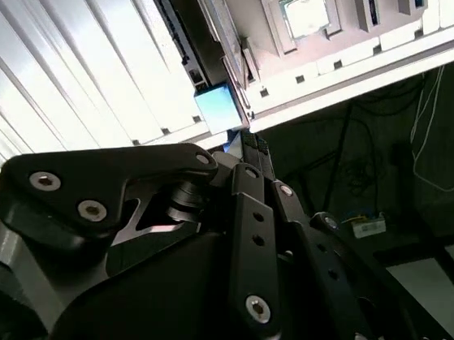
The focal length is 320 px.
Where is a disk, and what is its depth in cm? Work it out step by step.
Position in the image: (218, 107)
Endpoints: (210, 89), (226, 130)
Span in pixels = sqrt((226 - 210)^2 + (130 - 89)^2) = 44 px
Real span ≈ 2.7 cm
Distance from the camera = focal length * real span / span in pixels = 320 * 2.7 / 44 = 19.6 cm
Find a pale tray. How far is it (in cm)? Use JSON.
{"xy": [346, 37], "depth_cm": 30.4}
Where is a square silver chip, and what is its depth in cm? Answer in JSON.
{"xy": [304, 11], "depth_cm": 28.3}
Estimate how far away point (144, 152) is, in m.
0.10
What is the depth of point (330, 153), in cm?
134.2
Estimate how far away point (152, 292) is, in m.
0.07
